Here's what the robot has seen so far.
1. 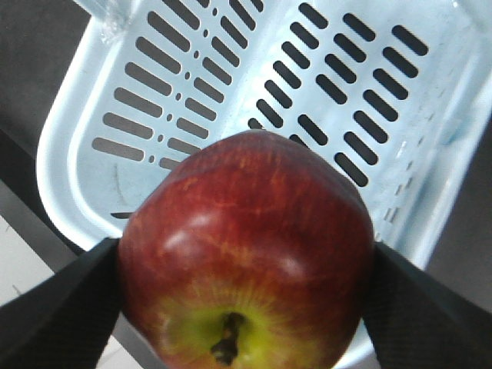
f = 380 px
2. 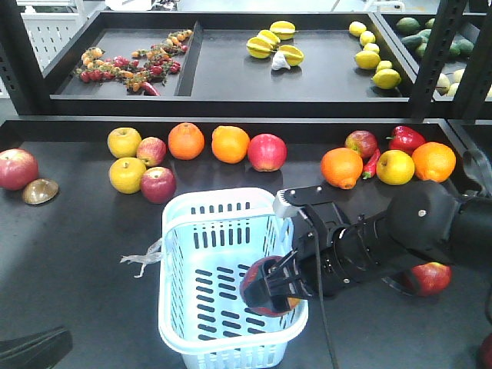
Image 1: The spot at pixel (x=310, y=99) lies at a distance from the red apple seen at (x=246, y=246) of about 9.3 inches.
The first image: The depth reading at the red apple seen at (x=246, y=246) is 3.6 inches.
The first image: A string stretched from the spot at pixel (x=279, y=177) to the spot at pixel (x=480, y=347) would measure 2.1 inches.
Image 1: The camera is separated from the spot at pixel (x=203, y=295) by 3.7 inches.
